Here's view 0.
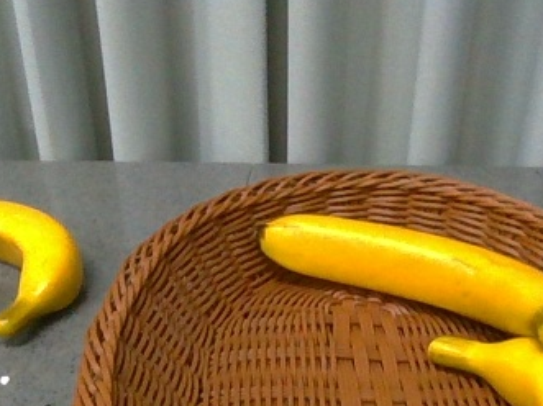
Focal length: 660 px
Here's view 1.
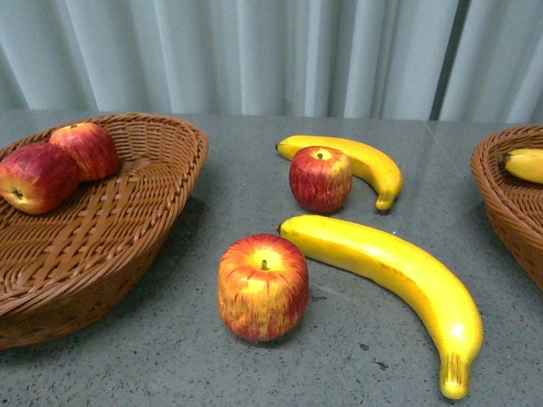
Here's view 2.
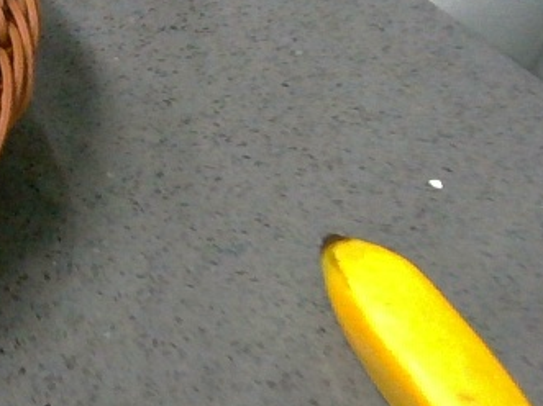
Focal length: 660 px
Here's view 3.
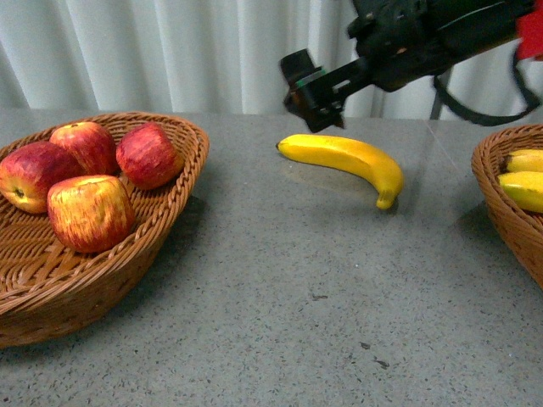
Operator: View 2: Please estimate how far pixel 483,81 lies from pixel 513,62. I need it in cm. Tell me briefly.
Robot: I'd say 2.7 cm.
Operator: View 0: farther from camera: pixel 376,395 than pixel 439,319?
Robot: No
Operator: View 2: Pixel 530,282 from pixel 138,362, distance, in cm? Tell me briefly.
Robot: About 16.7 cm.
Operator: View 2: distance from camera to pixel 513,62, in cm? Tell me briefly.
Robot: I'd estimate 36.4 cm.
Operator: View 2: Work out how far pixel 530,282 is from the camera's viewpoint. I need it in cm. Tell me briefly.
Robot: 27.8 cm, roughly.
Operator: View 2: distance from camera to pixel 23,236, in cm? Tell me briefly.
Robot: I'd estimate 25.0 cm.
